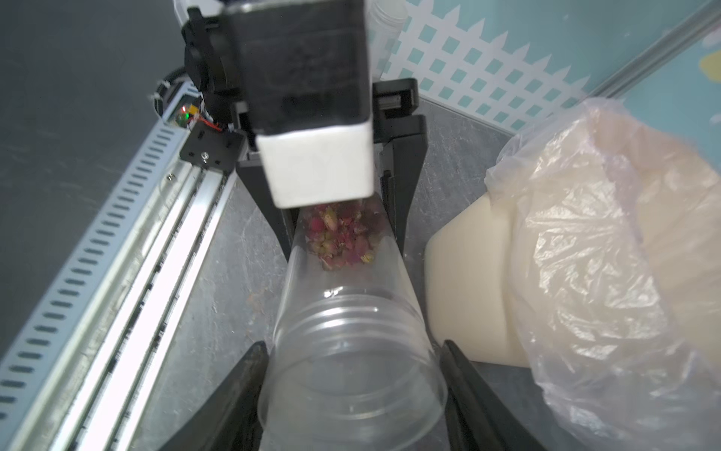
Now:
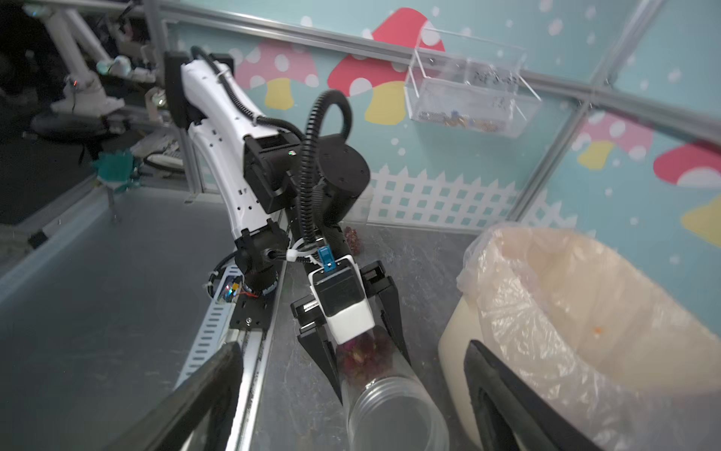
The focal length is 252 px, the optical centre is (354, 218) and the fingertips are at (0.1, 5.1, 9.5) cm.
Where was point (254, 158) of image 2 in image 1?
out of view
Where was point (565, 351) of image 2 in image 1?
[653, 308]
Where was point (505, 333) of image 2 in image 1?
[555, 256]
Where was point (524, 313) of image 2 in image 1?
[604, 237]
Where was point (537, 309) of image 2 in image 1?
[629, 236]
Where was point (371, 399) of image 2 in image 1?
[329, 326]
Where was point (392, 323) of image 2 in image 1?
[398, 197]
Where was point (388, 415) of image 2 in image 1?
[349, 370]
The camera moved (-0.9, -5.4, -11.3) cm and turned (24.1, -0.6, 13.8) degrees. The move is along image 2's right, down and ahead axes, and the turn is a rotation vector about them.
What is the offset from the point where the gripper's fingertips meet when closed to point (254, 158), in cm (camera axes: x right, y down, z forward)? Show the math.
Same point in image 1: out of view, so can't triangulate
Depth by eye ≈ 29.1 cm
Right of the camera ≈ -11.6 cm
Down from the camera ≈ -6.5 cm
Offset = (right, down, depth) − fingertips = (-11.6, -6.5, 29.1) − (0.1, 5.1, 9.5) = (-11.7, -11.6, 19.6) cm
Would closing now pinch that exact spot? no
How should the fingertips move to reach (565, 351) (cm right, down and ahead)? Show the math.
Same point in image 1: (653, 308)
Lens distortion: small
Without the rotation = (653, 308) rotated by (-24.1, 0.6, -13.8) degrees = (754, 355)
Disparity in x = 754 − 565 = 189 px
Pixels from centre = 754 − 354 = 400 px
Depth = (focal length × move right − pixels from centre × move ahead) / disparity = (252 × (-0.9) − 400 × (-11.3)) / 189 = (-226.8 − (-4520)) / 189 = 4293.2 / 189 = 22.7 cm
Right of the camera ≈ 19.0 cm
Down from the camera ≈ 11.2 cm
Offset = (right, down, depth) − fingertips = (19.0, 11.2, 22.7) − (0.1, 5.1, 9.5) = (18.9, 6.1, 13.2) cm
Would closing now pinch that exact spot? no
